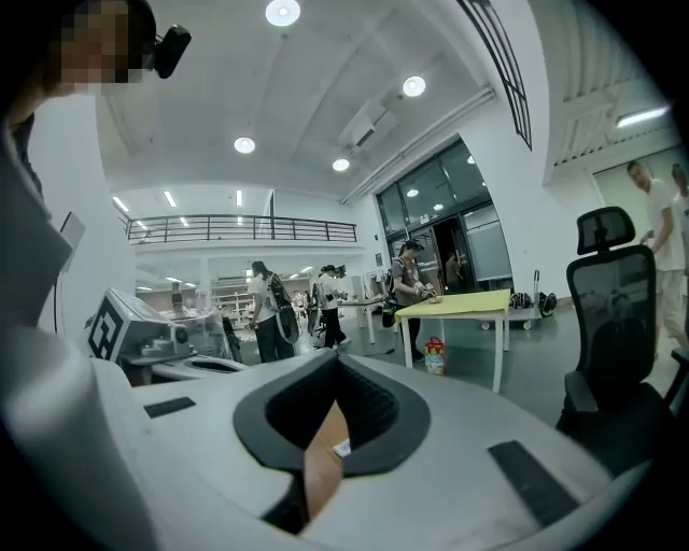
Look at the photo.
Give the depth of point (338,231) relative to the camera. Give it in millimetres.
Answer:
5487 millimetres
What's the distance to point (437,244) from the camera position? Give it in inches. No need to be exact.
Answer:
154 inches
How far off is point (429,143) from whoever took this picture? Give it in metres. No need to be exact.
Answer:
3.21 metres
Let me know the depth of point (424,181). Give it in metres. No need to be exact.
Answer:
3.92 metres
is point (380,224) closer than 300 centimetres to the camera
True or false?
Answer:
false
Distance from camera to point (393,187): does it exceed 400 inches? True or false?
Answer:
false
